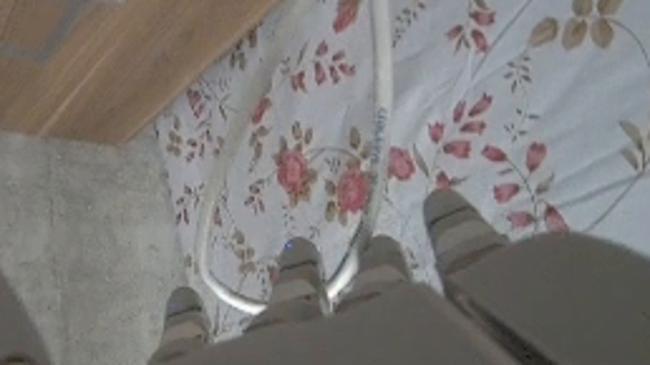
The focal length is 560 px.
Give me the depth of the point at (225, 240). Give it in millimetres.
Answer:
It's 868 millimetres away.
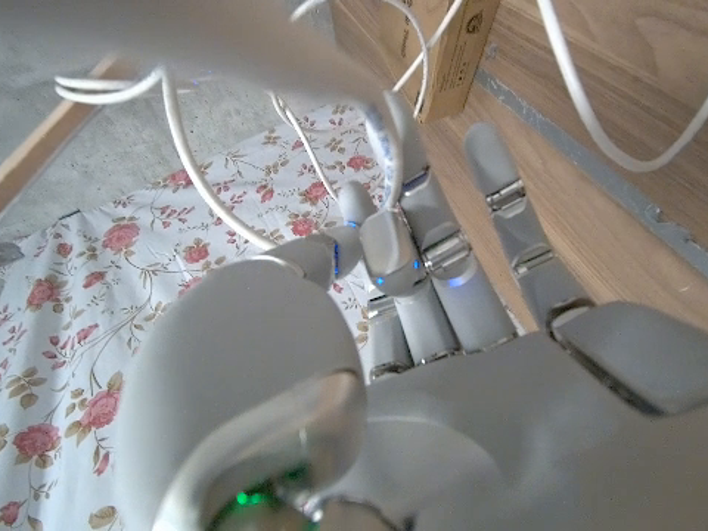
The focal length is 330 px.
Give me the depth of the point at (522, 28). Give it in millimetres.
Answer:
It's 315 millimetres away.
